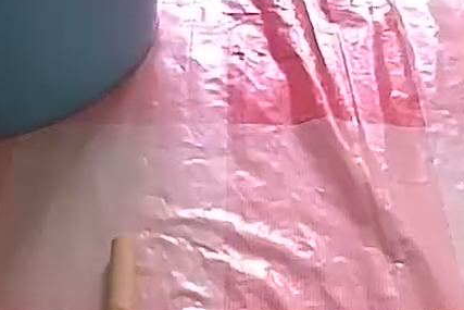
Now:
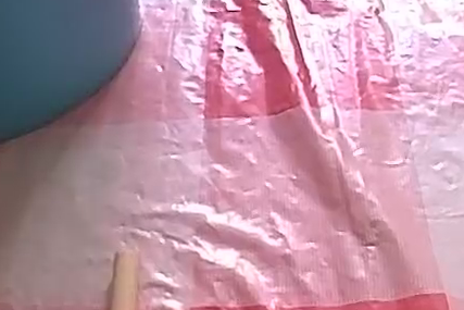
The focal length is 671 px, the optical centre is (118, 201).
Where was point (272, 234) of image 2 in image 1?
[301, 246]
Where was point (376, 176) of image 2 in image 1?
[402, 193]
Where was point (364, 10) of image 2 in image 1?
[382, 22]
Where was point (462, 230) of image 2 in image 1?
out of view
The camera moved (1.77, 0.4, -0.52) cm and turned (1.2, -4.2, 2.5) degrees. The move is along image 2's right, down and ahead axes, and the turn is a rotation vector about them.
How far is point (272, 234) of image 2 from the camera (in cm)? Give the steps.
Match in image 1: (301, 246)
Lens distortion: too large to triangulate
Estimated depth ≈ 14.8 cm
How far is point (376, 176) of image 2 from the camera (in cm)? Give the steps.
Match in image 1: (402, 193)
Lens distortion: too large to triangulate
Estimated depth ≈ 15.1 cm
